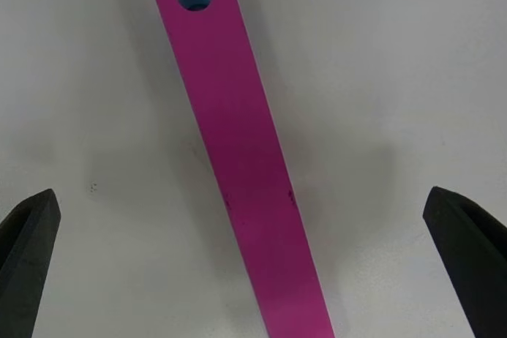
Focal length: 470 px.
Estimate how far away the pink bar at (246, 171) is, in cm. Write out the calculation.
Real size ≈ 1.9 cm
Opposite edges: (217, 181), (283, 160)
Size in pixels = sqrt((283 - 217)^2 + (181 - 160)^2) = 69 px
Distance from the camera = focal length * real size / size in pixels = 470 * 1.9 / 69 = 12.9 cm
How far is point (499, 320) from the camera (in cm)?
9.1
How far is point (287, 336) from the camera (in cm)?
14.6
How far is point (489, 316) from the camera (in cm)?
9.4
